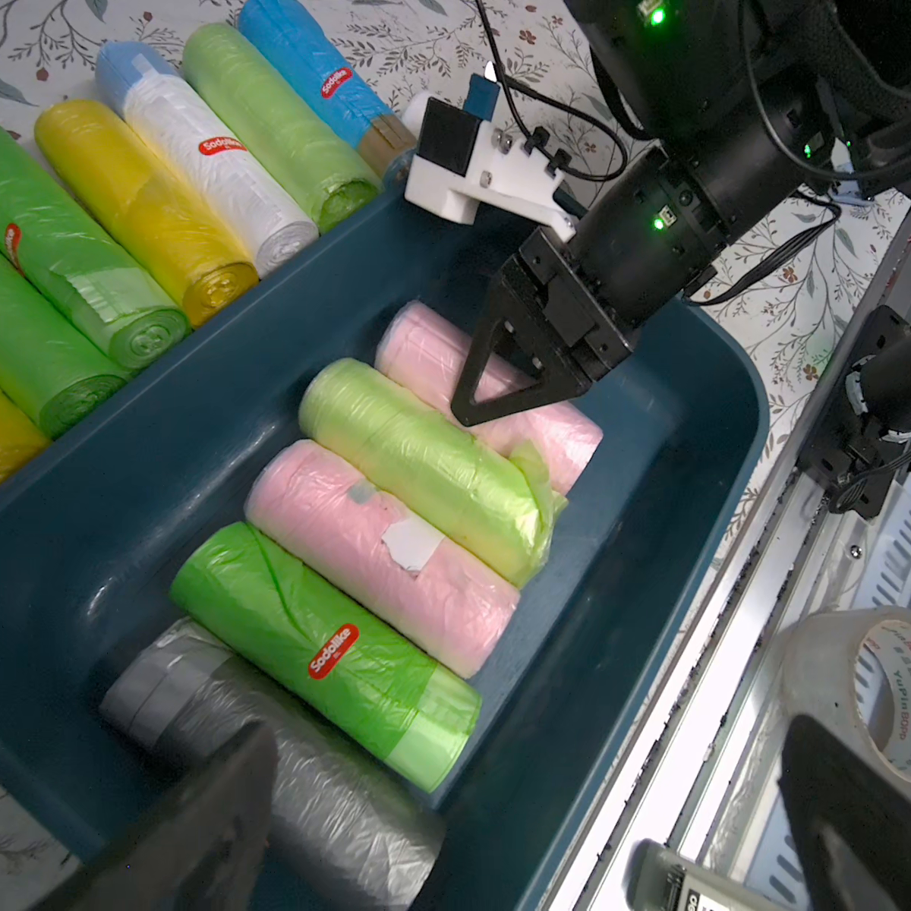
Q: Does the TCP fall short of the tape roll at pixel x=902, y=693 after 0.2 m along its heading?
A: No.
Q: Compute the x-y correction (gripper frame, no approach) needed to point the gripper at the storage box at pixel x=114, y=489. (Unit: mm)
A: 183 to the left; 28 down
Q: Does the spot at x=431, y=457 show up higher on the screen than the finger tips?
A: Yes.
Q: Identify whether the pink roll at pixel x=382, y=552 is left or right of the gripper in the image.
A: left
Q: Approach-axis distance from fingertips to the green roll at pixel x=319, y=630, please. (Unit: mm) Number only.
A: 106
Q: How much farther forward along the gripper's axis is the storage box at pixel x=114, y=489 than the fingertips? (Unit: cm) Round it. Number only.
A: 13
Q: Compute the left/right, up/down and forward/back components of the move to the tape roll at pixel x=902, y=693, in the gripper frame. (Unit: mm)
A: 247 to the right; 193 down; 168 forward
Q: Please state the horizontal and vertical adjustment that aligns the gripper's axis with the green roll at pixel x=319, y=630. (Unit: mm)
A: 91 to the left; 79 down
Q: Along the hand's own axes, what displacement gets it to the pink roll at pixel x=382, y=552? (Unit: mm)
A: 63 to the left; 52 down; 122 forward
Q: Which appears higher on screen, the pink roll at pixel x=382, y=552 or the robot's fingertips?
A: The pink roll at pixel x=382, y=552.
